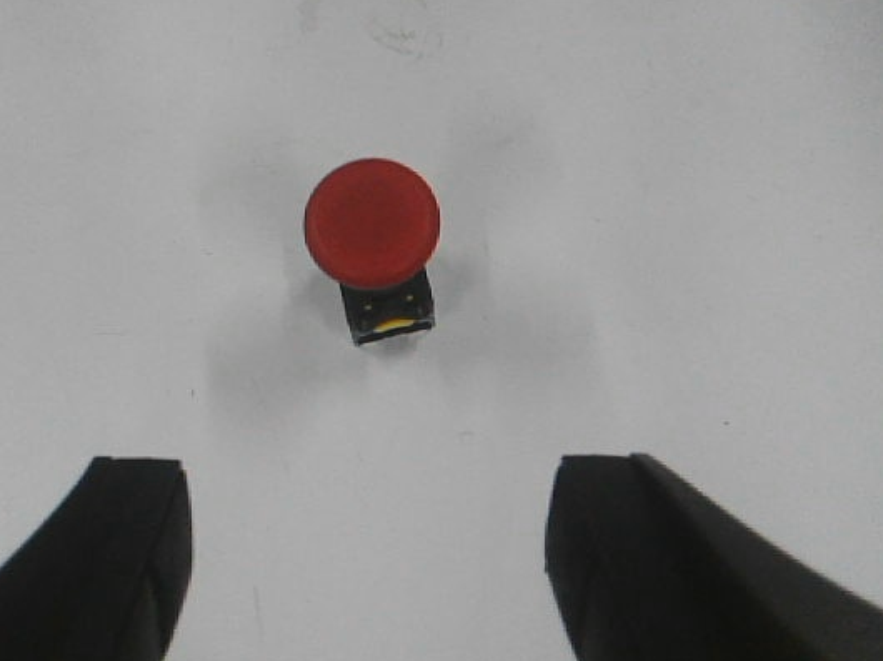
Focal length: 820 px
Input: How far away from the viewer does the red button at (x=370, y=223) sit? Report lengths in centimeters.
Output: 22.7cm.
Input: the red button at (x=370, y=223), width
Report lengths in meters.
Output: 0.037m.
